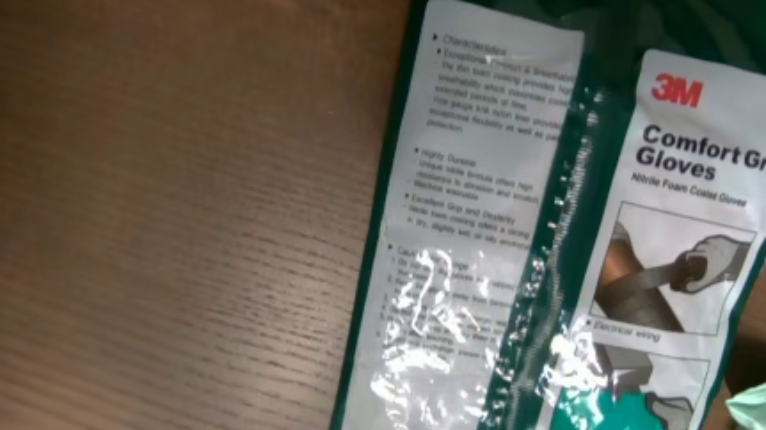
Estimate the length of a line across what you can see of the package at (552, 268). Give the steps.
Real span ≈ 12.9 cm
Edges: (368, 233), (740, 305)
Apparent span = √((740 - 368)² + (305 - 233)²) = 379 px
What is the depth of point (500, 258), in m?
0.192
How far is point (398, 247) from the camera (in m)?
0.196
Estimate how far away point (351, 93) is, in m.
0.195
